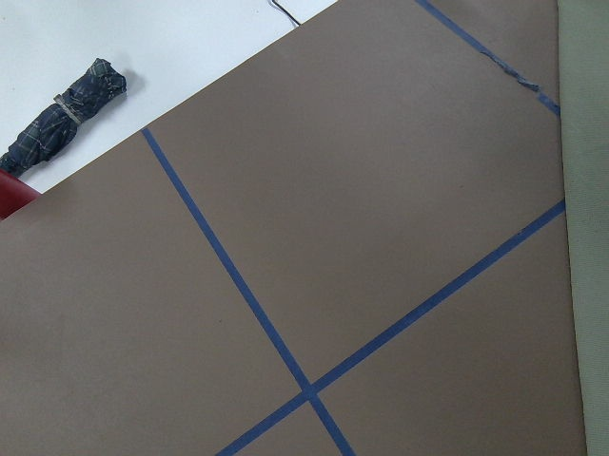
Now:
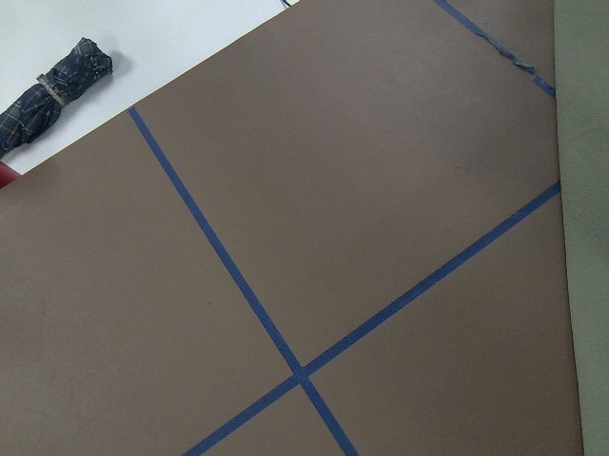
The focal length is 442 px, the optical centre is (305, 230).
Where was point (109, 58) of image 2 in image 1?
[123, 77]
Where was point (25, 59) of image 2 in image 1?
[42, 79]
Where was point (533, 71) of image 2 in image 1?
[537, 89]
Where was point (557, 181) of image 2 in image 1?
[562, 200]
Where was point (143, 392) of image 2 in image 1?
[157, 407]
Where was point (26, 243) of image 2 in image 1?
[45, 261]
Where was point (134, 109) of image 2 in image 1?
[148, 130]
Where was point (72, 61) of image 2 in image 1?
[87, 81]
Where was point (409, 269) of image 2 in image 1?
[415, 287]
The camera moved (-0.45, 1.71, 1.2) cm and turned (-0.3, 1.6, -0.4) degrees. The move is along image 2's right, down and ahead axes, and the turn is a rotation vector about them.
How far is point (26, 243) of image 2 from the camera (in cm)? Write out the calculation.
Match in image 1: (45, 261)
Lens distortion: small
Corrected for the turn = (45, 261) rotated by (0.3, -1.6, 0.4) degrees = (28, 257)
Disparity in y = 257 - 243 = 14 px
Pixels from centre = 257 - 230 = 27 px
Depth = (focal length · move down - pixels from centre · move ahead) / disparity = (442 · 1.71 - 27 · 1.2) / 14 = (755.82 - 32.4) / 14 = 723.42 / 14 = 51.7 cm
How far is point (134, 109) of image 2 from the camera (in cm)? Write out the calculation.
Match in image 1: (148, 130)
Lens distortion: small
Corrected for the turn = (148, 130) rotated by (0.3, -1.6, 0.4) degrees = (134, 125)
Disparity in y = 125 - 109 = 16 px
Pixels from centre = 125 - 230 = -105 px
Depth = (focal length · move down - pixels from centre · move ahead) / disparity = (442 · 1.71 - (-105) · 1.2) / 16 = (755.82 - (-126)) / 16 = 881.82 / 16 = 55.1 cm
